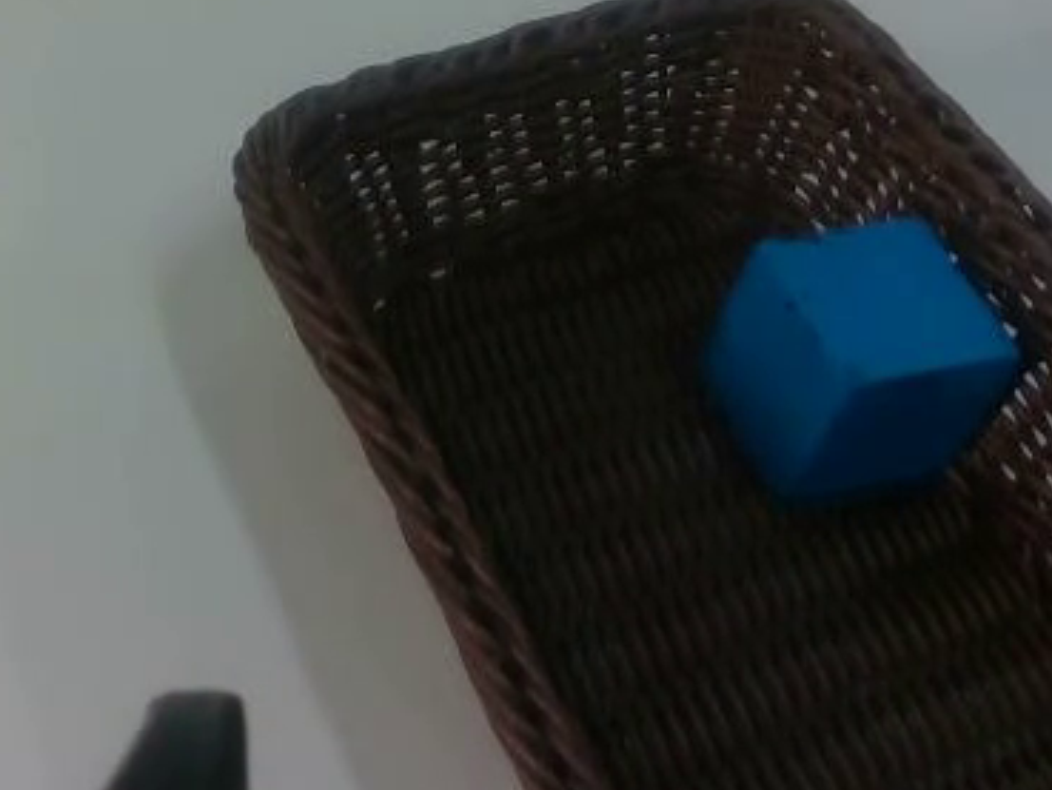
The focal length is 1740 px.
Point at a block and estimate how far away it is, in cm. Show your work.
Location: (859, 355)
Opposite edges: (758, 244), (943, 468)
Size in pixels = sqrt((943 - 758)^2 + (468 - 244)^2) = 291 px
True size: about 7.8 cm
Depth = focal length * true size / size in pixels = 1740 * 7.8 / 291 = 46.6 cm
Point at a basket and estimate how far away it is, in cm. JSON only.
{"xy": [354, 386], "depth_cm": 42.4}
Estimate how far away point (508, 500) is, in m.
0.471
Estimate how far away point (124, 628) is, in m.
0.451
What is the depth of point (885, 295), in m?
0.445
